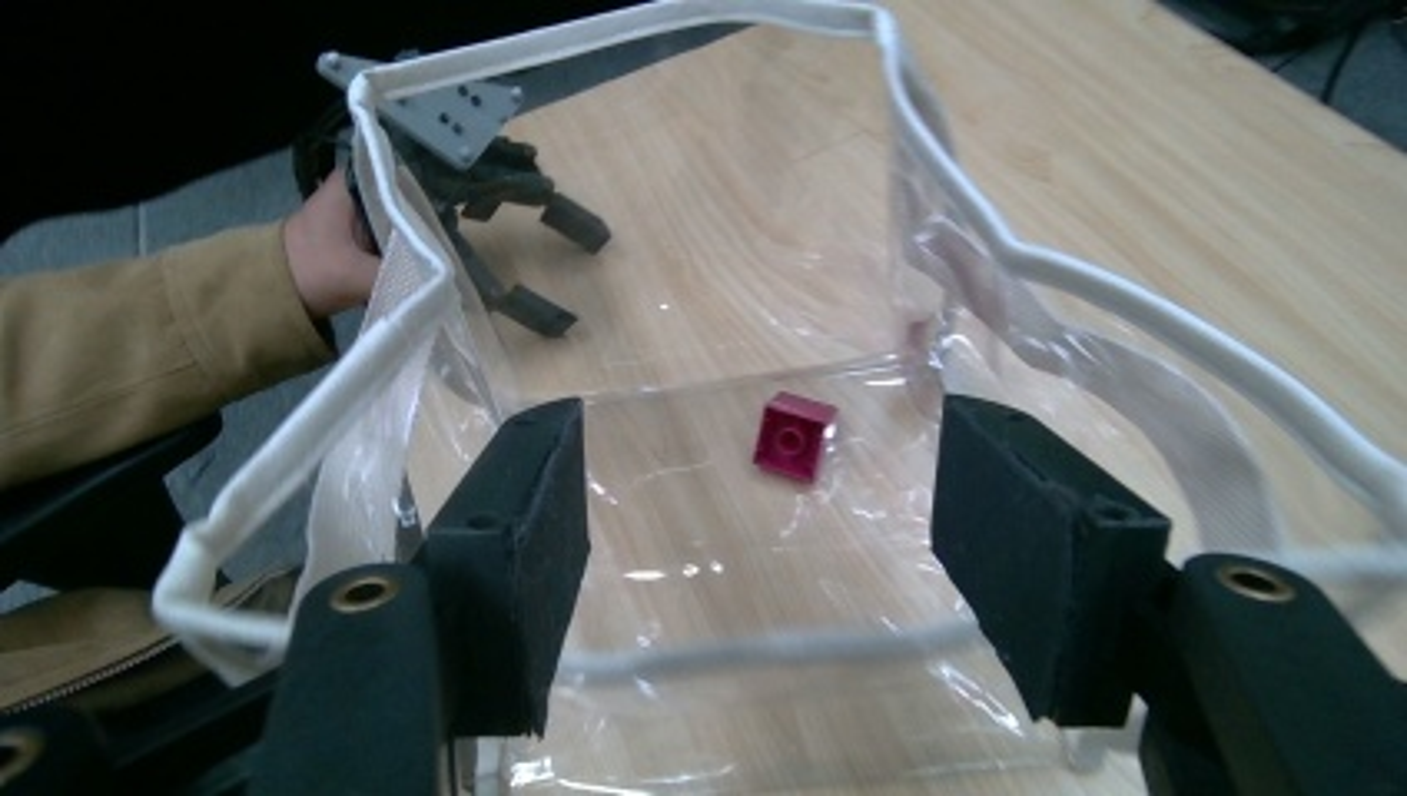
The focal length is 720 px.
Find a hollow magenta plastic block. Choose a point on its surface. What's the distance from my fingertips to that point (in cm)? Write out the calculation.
Where the fingertips would meet: pixel (759, 440), depth ~ 11.2 cm
Hollow magenta plastic block: pixel (798, 419), depth ~ 35.1 cm
Forward = object depth - fingertip depth = 35.1 - 11.2 = 23.9 cm
Right of the fingertips ~ 3.8 cm
Down from the fingertips ~ 0.4 cm
Distance = sqrt(forward**2 + right**2 + down**2) = sqrt(23.9**2 + 3.8**2 + 0.4**2) = 24.2 cm
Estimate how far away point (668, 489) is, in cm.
35.9
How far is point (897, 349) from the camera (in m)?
0.390
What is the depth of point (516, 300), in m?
0.395
